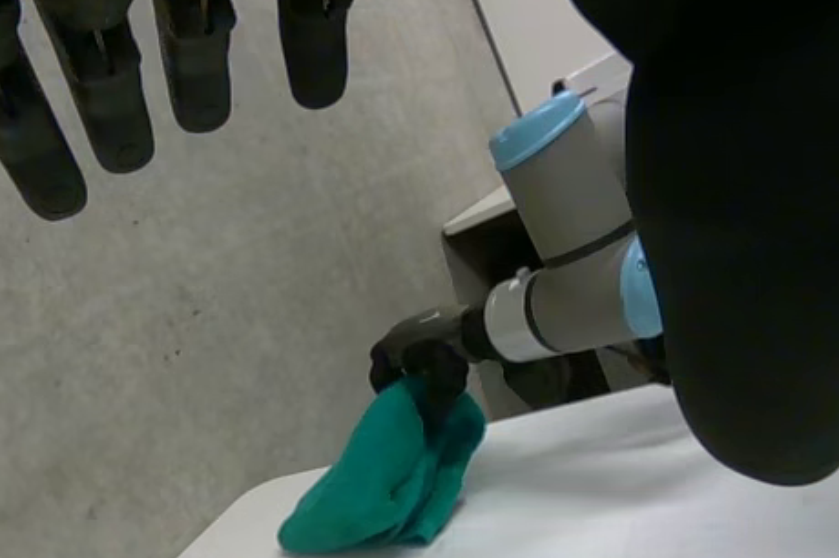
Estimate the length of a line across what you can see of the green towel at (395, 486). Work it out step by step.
Real span ~ 10.6 cm
Opposite edges: (345, 449), (446, 524)
Apparent span = sqrt((446 - 345)**2 + (524 - 449)**2) = 126 px
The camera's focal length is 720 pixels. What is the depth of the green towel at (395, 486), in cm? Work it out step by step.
Depth = focal length * real span / apparent span = 720 * 10.6 / 126 = 60.6 cm
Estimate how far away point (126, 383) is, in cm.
86.4
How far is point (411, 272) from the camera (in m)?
1.56
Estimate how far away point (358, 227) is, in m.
1.42
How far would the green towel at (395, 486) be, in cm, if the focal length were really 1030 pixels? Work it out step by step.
Depth = focal length * real span / apparent span = 1030 * 10.6 / 126 = 86.7 cm
